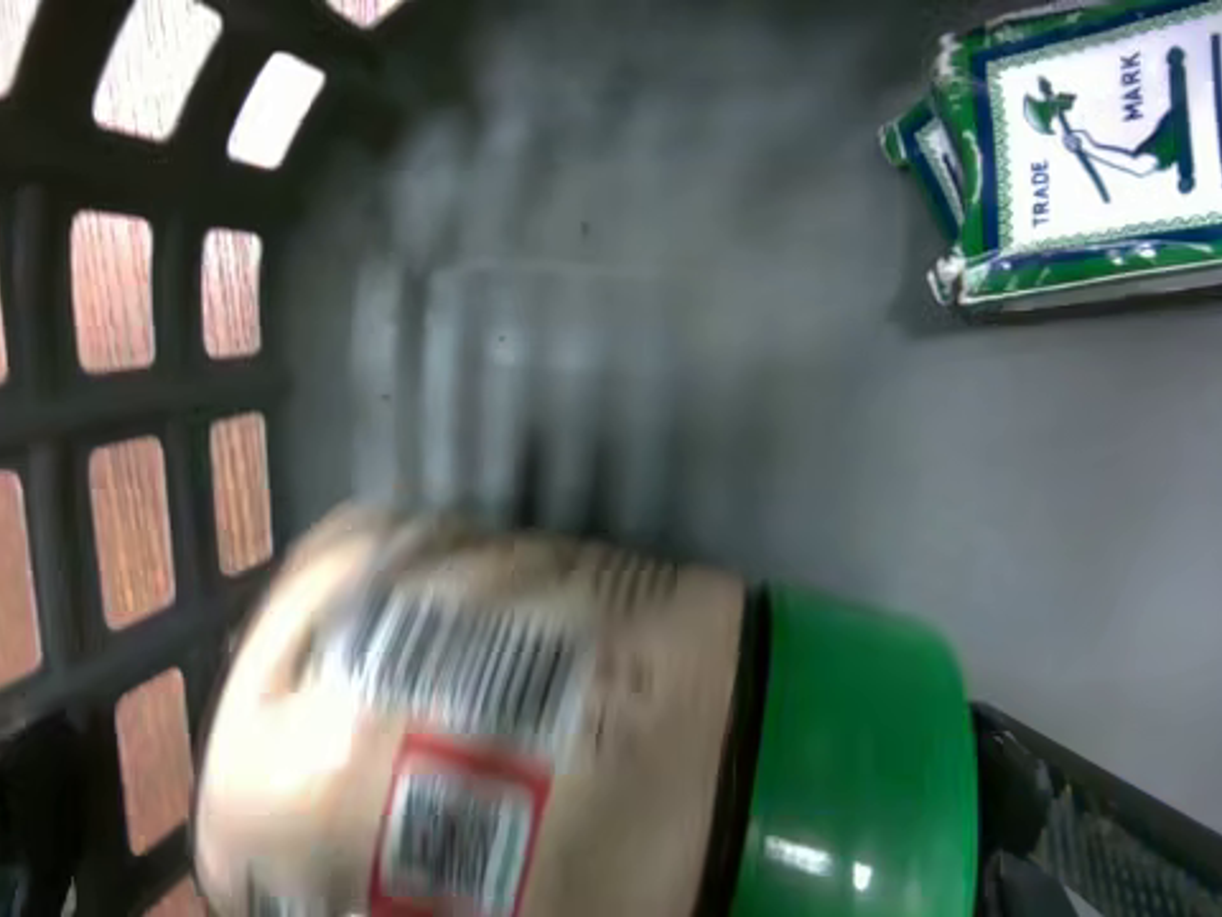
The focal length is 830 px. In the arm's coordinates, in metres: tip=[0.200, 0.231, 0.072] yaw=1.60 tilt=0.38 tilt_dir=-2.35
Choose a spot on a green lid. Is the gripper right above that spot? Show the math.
Green lid: pixel (861, 826)
Going straight down, the gripper lands at: (509, 753)
Offset right in the picture ≈ 0.036 m
Offset up in the picture ≈ 0.005 m (measured in the arm's xy plane; from this camera angle, the point appears below the landing spot)
Picture right, in the arm's axes = (cos(yaw), sin(yaw)) = (cos(1.60), sin(1.60)) = (-0.029, 1.000)
Picture up, in the arm's axes = (-sin(yaw), cos(yaw)) = (-1.000, -0.029)
Move = offset right · picture right + offset up · picture up = 0.036 · (-0.029, 1.000) + 0.005 · (-1.000, -0.029) = (-0.006, 0.036) m
New position = tip + move = (0.200, 0.231) + (-0.006, 0.036) = (0.194, 0.267) m
Length of the move = √((-0.006)² + 0.036²) = 0.036 m
Lined up (within 0.02 m)? 0.036 ≥ 0.02, so no
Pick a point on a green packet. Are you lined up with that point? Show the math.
Green packet: pixel (1134, 110)
Going straight down, the gripper lands at: (509, 753)
Offset right in the picture ≈ 0.062 m
Offset up in the picture ≈ 0.072 m
Picture right, in the arm's axes = (cos(yaw), sin(yaw)) = (cos(1.60), sin(1.60)) = (-0.029, 1.000)
Picture up, in the arm's axes = (-sin(yaw), cos(yaw)) = (-1.000, -0.029)
Move = offset right · picture right + offset up · picture up = 0.062 · (-0.029, 1.000) + 0.072 · (-1.000, -0.029) = (-0.074, 0.060) m
New position = tip + move = (0.200, 0.231) + (-0.074, 0.060) = (0.126, 0.291) m
Length of the move = √((-0.074)² + 0.060²) = 0.095 m
Lined up (within 0.02 m)? 0.095 ≥ 0.02, so no
